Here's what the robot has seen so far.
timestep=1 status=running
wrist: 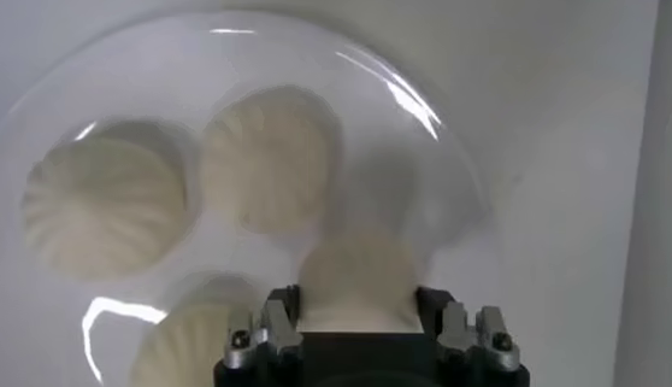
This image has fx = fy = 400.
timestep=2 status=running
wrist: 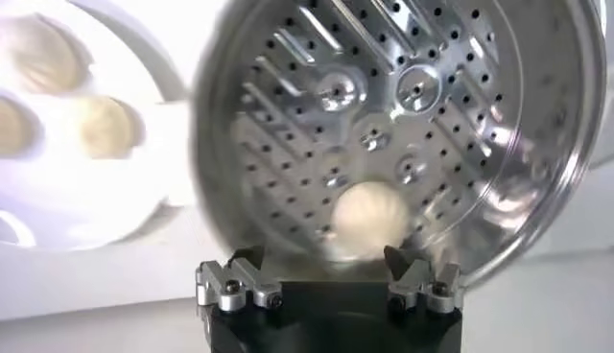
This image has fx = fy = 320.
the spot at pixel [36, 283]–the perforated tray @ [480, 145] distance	63 cm.
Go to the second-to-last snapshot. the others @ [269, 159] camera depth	26 cm.
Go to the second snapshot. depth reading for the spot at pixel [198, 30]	38 cm.
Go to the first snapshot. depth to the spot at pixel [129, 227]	22 cm.
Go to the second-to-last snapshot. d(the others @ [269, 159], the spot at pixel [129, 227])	9 cm.
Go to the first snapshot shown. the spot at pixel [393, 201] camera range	27 cm.
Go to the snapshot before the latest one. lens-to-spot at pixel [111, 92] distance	23 cm.
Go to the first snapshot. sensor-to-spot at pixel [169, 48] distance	24 cm.
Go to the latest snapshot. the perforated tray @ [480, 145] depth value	31 cm.
